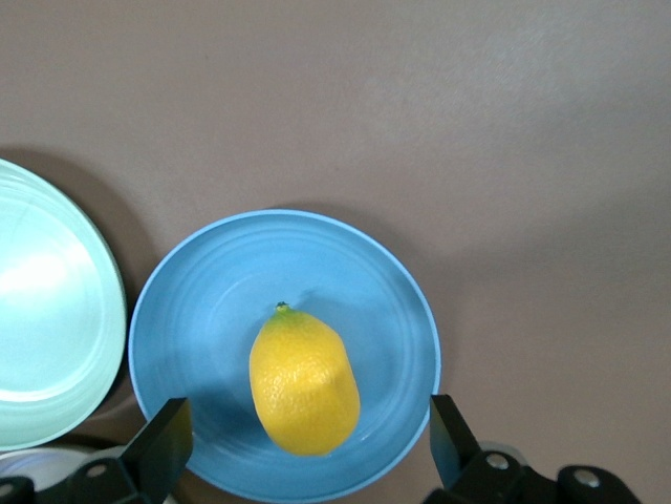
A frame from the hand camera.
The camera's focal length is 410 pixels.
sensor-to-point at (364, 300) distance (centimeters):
26.1
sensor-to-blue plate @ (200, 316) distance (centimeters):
26.9
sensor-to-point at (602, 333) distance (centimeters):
27.0
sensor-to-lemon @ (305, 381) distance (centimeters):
21.9
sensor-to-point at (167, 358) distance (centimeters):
26.9
